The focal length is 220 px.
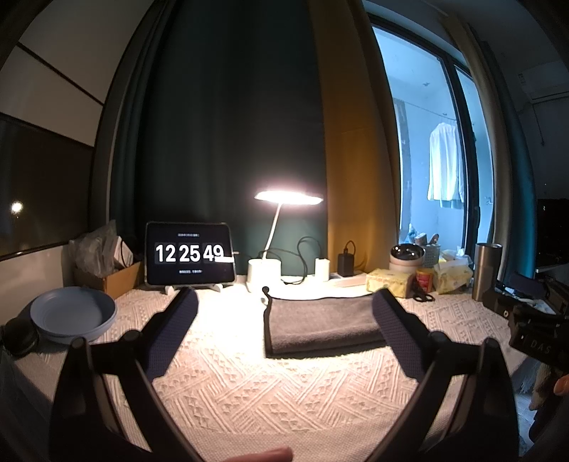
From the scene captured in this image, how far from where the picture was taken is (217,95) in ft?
1.923

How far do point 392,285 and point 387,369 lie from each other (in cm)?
31.0

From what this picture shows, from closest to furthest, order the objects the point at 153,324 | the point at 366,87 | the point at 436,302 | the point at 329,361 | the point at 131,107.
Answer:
the point at 153,324, the point at 329,361, the point at 436,302, the point at 131,107, the point at 366,87

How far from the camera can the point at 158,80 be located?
52.9 cm

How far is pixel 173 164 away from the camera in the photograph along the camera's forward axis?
58.4cm

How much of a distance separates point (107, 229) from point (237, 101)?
1.731 ft

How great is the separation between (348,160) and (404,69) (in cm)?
246.8

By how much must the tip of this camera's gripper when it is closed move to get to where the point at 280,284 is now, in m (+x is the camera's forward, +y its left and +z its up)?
(0.477, 0.007, -0.118)

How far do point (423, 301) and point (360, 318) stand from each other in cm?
21.6

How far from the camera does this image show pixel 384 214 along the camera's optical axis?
661mm

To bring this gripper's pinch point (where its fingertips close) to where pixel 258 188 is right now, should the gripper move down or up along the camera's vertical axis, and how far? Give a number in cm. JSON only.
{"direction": "up", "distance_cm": 15.8}

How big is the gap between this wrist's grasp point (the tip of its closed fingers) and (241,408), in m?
0.178

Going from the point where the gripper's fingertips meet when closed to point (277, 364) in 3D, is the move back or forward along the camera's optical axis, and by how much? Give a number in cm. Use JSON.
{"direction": "forward", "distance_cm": 14.1}

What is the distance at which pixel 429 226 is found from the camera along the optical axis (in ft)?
7.105

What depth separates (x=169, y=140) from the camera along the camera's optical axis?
57.0 centimetres

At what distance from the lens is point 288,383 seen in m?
0.230

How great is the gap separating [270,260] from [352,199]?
0.321 meters

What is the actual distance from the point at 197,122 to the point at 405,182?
7.767 ft

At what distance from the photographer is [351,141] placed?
25.20 inches

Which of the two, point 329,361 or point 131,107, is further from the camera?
point 131,107

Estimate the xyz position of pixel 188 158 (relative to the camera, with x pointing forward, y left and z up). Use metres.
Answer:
(0.593, 0.286, 0.218)

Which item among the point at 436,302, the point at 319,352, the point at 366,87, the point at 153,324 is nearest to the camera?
the point at 153,324

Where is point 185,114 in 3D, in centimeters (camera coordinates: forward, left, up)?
(56.9, 30.9, 36.5)

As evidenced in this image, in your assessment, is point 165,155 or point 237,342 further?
point 165,155

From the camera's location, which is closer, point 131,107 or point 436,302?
point 436,302

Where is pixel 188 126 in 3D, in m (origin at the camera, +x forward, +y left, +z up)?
(0.578, 0.293, 0.323)

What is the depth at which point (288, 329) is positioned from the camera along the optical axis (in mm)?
357
